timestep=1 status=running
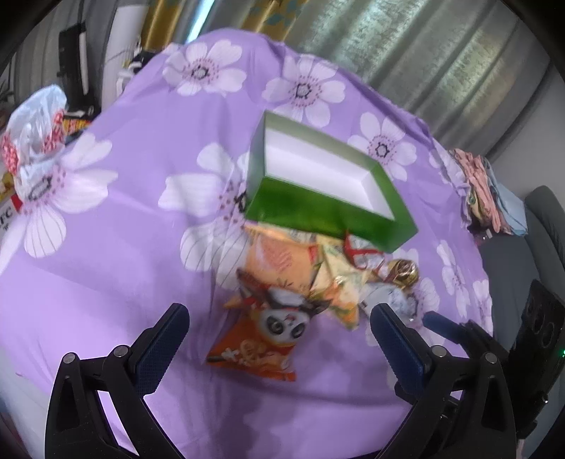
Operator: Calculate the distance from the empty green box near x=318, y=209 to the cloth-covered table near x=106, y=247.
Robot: 24.0 centimeters
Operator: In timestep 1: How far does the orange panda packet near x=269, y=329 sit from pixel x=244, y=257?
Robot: 11.0 centimeters
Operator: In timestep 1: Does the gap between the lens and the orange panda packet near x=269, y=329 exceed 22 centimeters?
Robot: no
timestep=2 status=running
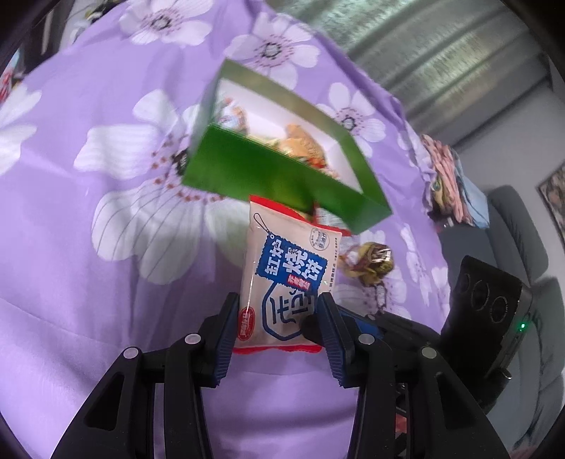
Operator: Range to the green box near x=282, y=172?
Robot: 18.6 centimeters
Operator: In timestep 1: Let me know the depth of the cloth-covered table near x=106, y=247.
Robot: 16.6 centimeters
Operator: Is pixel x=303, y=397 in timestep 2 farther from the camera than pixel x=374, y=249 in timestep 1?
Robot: no
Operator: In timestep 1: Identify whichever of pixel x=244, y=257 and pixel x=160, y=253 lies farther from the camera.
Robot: pixel x=244, y=257
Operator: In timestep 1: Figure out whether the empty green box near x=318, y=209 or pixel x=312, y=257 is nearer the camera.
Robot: pixel x=312, y=257
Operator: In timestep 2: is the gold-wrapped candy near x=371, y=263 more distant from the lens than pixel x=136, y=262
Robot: yes
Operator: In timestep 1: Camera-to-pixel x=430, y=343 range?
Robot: 27.6 centimeters
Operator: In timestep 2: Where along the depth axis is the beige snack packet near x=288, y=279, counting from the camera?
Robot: 12.0 centimeters
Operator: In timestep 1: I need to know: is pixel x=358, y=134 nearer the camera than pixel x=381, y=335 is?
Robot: no
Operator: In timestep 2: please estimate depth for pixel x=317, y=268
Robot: 13.2 centimeters
